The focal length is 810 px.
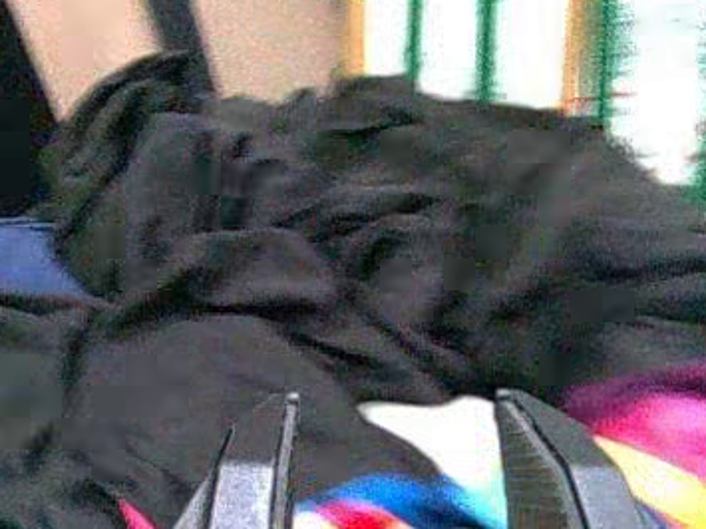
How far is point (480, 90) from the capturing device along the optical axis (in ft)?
1.31

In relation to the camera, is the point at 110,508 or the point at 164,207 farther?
the point at 164,207

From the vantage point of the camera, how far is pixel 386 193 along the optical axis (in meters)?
0.30

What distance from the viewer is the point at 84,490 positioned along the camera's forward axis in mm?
201

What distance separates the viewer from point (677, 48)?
1.160ft

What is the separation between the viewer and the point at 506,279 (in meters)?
0.25

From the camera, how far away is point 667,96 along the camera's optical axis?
36.3cm

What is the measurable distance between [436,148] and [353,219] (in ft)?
0.17

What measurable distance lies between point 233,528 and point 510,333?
0.18 metres

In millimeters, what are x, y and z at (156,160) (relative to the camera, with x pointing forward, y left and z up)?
(330, 81, 43)

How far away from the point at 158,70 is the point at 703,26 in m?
0.24

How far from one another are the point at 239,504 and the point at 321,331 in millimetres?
166

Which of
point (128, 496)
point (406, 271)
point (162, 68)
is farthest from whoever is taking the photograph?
point (162, 68)

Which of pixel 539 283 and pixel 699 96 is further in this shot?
pixel 699 96

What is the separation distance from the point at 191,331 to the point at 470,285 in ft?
0.29

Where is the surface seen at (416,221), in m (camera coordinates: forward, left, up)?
(0.282, -0.022, 0.015)

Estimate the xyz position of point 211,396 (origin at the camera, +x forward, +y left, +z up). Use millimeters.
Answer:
(219, 39, -37)

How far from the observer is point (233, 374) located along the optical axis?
0.23 m

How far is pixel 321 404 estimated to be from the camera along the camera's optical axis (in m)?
0.21

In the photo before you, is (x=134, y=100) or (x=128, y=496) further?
(x=134, y=100)

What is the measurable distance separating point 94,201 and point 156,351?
0.390ft

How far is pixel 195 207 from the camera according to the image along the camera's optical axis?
31.7cm

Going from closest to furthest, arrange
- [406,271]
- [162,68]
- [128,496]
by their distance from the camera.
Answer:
1. [128,496]
2. [406,271]
3. [162,68]
